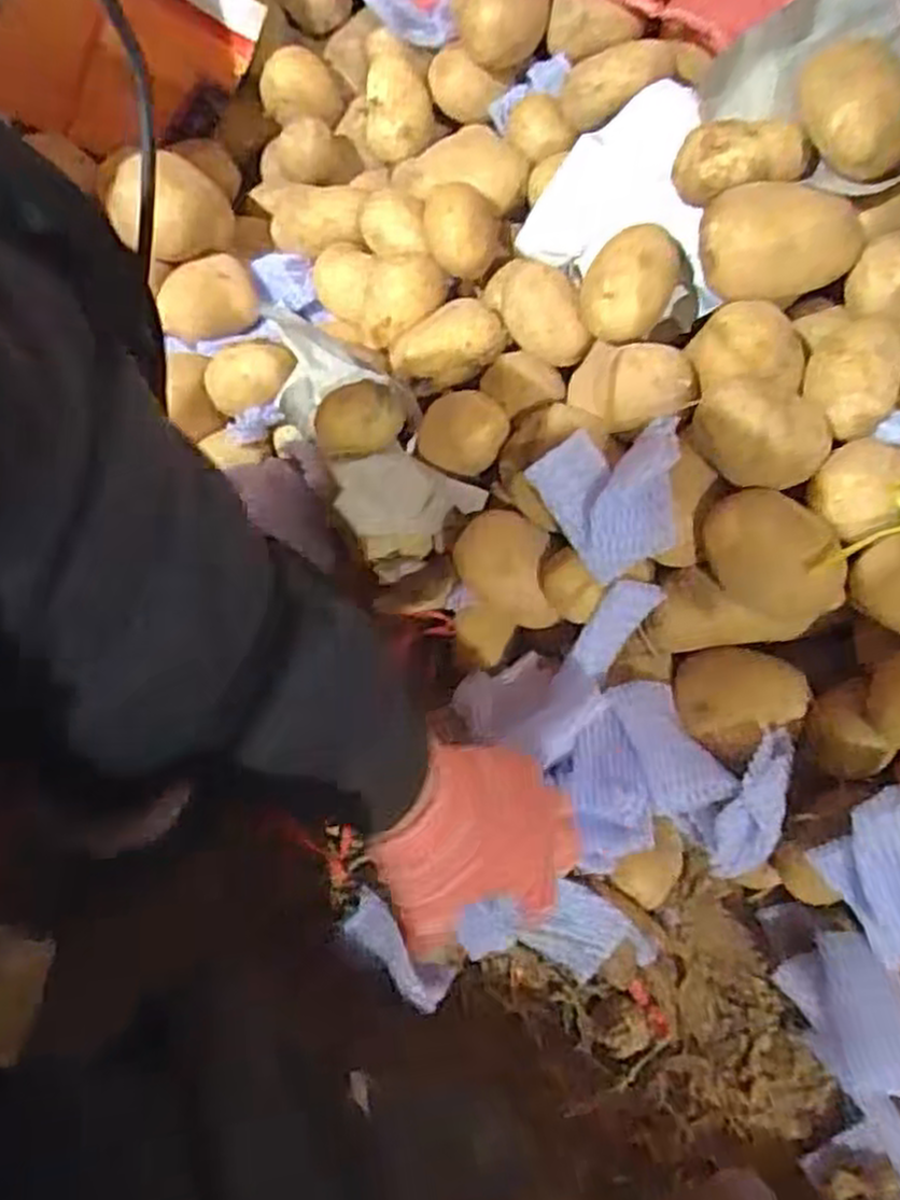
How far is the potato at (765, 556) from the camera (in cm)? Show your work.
Edges: (705, 561), (845, 562)
Real size ≈ 9.0 cm
Apparent size = √((845 - 705)² + (562 - 561)²) = 140 px
Focal length ≈ 870 px
Depth = focal length × real size / apparent size = 870 × 9.0 / 140 = 55.9 cm
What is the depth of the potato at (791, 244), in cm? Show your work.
Edges: (699, 244), (864, 244)
Real size ≈ 10.9 cm
Apparent size = 864 - 699 = 165 px
Depth = focal length × real size / apparent size = 870 × 10.9 / 165 = 57.5 cm
